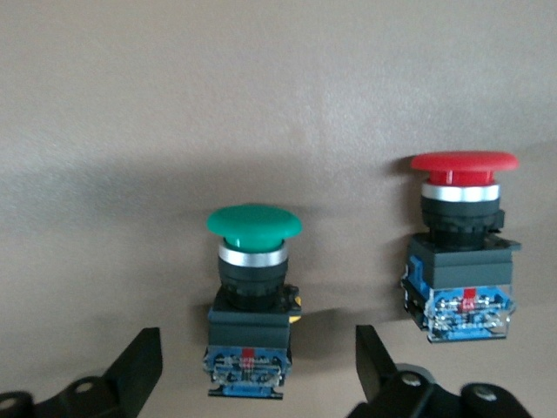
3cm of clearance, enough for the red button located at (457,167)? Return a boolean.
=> True
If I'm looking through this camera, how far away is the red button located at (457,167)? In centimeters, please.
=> The red button located at (457,167) sits about 12.7cm away.
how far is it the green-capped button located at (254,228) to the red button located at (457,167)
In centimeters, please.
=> approx 8.0cm
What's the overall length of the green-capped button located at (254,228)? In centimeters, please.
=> I'd put the green-capped button located at (254,228) at 3.7cm.
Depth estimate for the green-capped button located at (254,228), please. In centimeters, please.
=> About 12.9cm.
